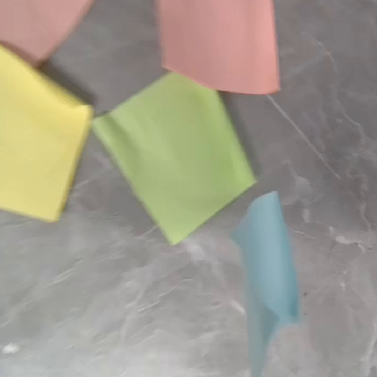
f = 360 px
- Hey, how wide's the green page at (177, 153)?
- Approximately 6.5 cm.
- Estimate how far from the lens the green page at (177, 153) is.
- The camera is 20.1 cm from the green page at (177, 153).
